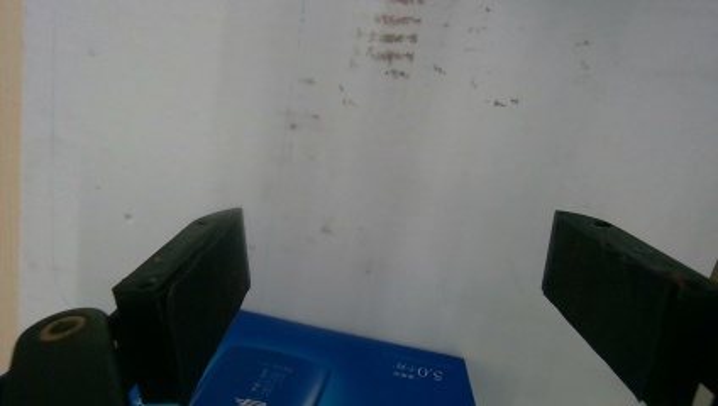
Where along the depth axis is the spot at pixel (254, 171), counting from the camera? 26.3 cm
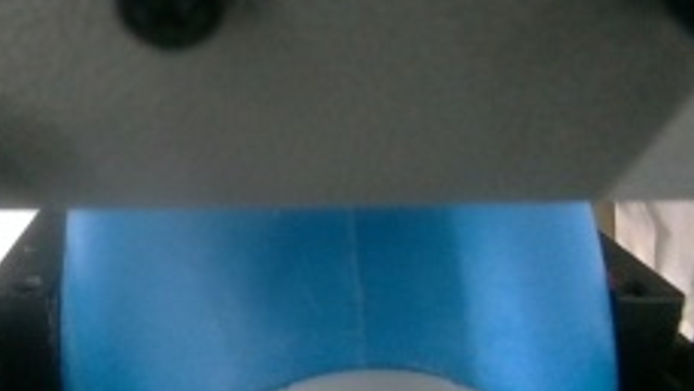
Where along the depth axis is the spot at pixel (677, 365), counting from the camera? 8.3 cm
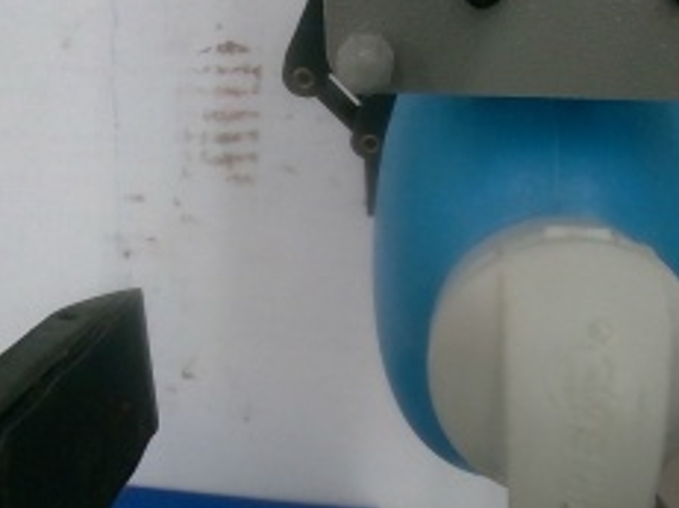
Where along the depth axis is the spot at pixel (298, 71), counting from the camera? 14.4 cm
